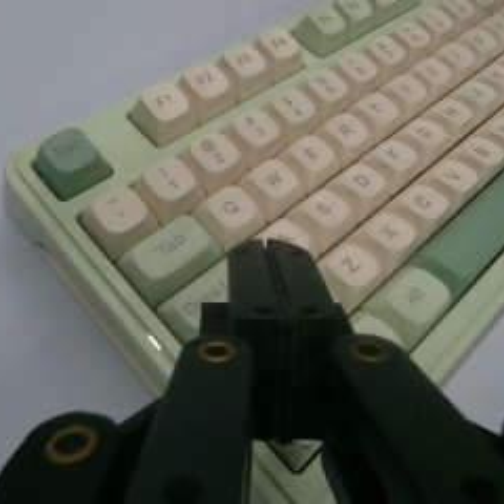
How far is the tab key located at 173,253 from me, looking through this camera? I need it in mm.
Maybe 131 millimeters.
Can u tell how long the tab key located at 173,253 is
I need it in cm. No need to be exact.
Best guess, 3 centimeters.
